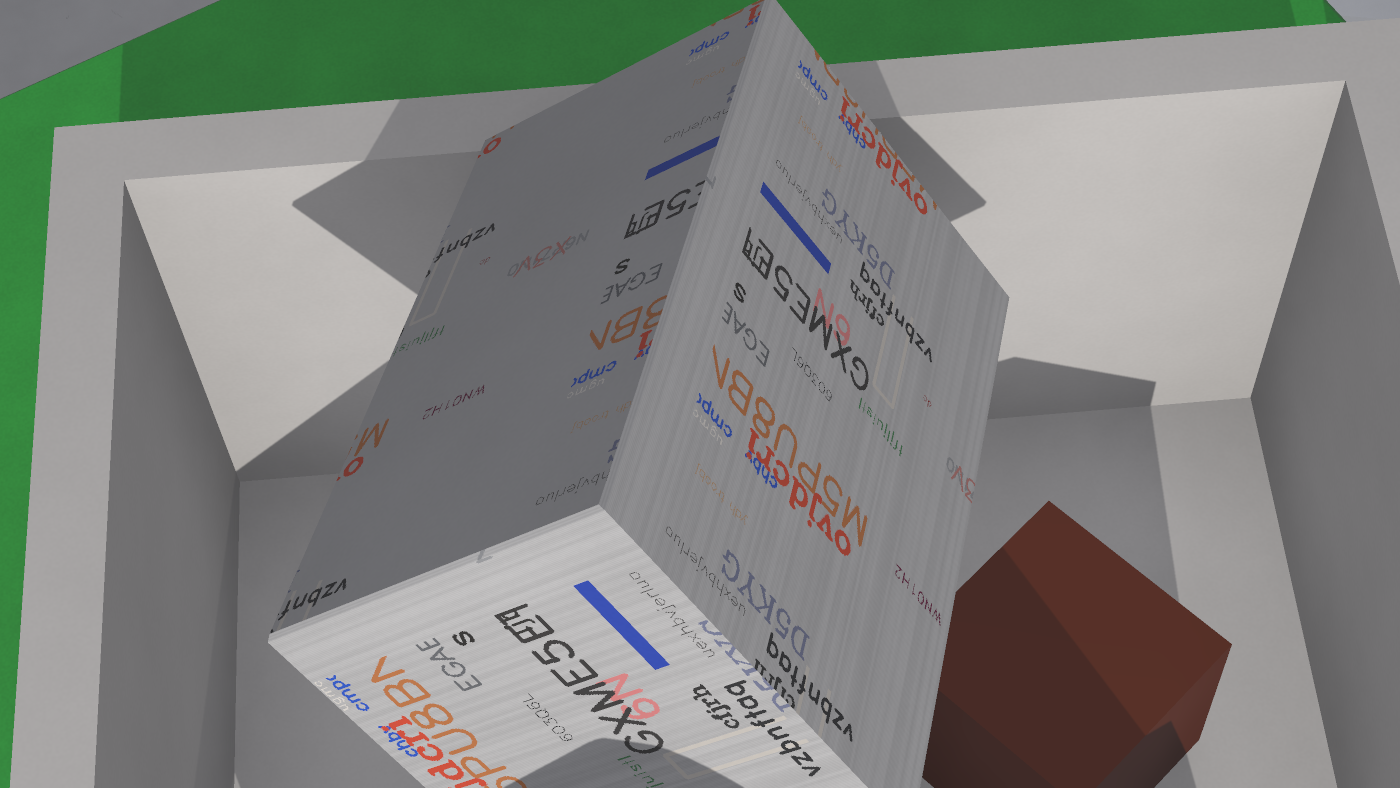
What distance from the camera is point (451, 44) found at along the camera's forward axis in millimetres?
647

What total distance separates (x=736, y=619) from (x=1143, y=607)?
0.156 meters

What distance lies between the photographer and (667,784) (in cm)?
39.4

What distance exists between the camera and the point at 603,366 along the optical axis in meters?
0.383

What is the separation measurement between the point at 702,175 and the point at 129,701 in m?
0.140

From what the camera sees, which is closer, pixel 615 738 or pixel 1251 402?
pixel 615 738

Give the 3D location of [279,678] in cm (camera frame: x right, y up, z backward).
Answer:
(-9.2, -6.2, -55.3)

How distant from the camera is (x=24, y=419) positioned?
0.593m

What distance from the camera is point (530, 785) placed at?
1.318 ft

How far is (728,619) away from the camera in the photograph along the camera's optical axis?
1.212ft

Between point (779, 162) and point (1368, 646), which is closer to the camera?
point (779, 162)

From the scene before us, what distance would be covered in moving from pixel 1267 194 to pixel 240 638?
24.0 centimetres

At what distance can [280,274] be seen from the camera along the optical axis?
0.509m

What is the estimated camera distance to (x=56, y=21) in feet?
5.907

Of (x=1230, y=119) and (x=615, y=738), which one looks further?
(x=1230, y=119)

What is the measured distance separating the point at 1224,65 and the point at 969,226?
0.201ft

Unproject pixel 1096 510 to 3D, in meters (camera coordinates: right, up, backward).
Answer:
(0.089, -0.026, -0.568)
